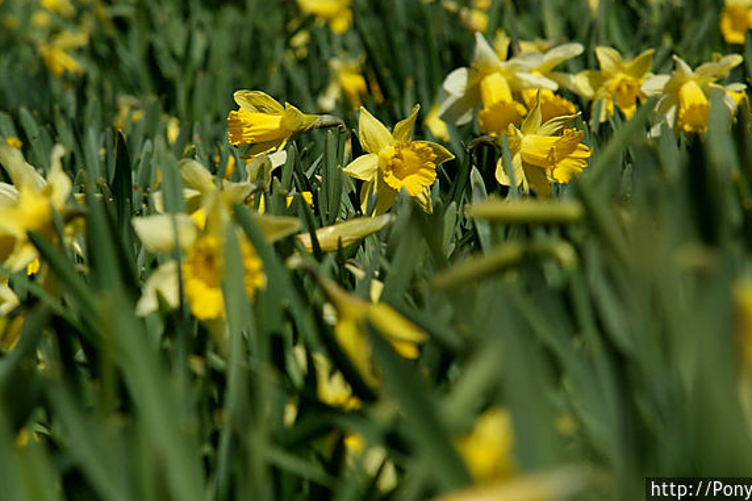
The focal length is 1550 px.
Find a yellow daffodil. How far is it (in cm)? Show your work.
Location: (201, 259)
Edge pixels: (147, 278), (297, 230)
Apparent span = sqrt((297 - 147)**2 + (278 - 230)**2) = 157 px
True span ~ 6.9 cm
Distance from the camera = focal length * true span / apparent span = 1550 * 6.9 / 157 = 68.1 cm
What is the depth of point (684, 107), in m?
0.90
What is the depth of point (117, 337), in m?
0.61
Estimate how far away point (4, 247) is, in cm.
71.8
